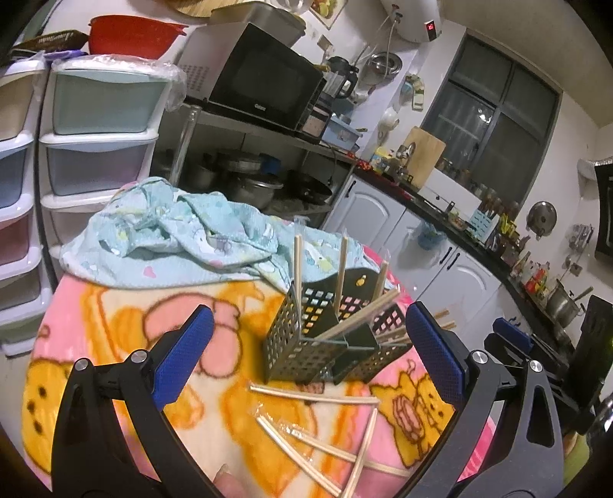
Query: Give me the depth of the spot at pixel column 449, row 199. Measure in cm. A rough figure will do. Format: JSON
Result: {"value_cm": 167}
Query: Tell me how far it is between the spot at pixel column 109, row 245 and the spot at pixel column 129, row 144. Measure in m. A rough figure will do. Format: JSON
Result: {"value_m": 0.29}
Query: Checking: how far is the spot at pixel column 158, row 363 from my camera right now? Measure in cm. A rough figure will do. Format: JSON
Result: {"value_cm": 6}
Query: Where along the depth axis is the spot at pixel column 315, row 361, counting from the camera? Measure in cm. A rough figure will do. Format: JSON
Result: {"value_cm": 25}
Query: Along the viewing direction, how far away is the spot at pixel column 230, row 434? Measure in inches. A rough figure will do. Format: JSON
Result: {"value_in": 7}
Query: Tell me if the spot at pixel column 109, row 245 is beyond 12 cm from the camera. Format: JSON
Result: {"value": true}
